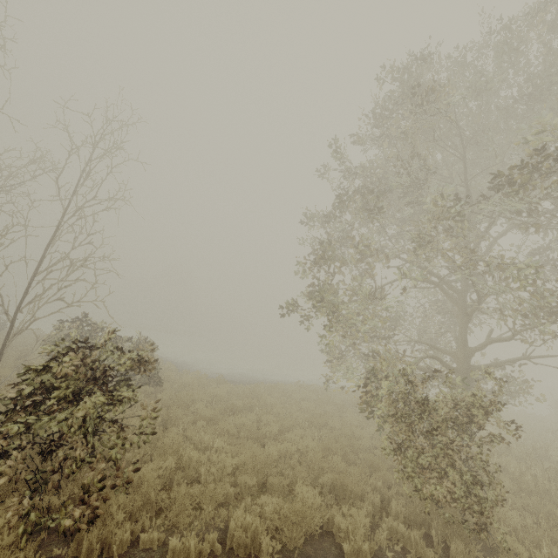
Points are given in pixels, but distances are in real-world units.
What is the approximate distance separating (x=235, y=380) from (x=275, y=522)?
14268mm

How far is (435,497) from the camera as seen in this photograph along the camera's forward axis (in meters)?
5.09

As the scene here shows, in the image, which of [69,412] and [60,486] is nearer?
[69,412]

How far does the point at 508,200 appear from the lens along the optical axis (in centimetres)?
700

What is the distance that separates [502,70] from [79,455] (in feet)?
45.4

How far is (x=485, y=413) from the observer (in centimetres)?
549

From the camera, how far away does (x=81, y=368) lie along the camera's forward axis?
4.77 metres

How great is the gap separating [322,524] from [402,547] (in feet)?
5.20

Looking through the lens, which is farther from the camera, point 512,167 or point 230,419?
point 230,419

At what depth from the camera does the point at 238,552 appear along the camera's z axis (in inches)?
168

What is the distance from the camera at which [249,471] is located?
236 inches

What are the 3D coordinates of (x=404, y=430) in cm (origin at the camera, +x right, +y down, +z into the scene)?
(240, 290, 535)

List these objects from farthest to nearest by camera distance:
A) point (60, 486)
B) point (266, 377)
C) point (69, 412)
point (266, 377)
point (60, 486)
point (69, 412)

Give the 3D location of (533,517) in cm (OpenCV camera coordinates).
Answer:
(554, 520, 609)

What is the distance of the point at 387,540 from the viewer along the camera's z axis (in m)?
5.15

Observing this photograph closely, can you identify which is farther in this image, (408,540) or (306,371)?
(306,371)

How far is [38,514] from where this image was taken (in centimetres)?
364

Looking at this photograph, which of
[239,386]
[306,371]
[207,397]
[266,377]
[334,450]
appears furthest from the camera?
[306,371]

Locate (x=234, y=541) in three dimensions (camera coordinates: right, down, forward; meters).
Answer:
(-0.67, 4.00, 4.25)

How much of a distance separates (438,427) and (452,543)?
1.82 m

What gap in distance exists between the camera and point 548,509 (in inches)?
249

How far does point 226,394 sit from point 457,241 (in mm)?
10569

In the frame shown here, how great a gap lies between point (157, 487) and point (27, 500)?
1862 millimetres
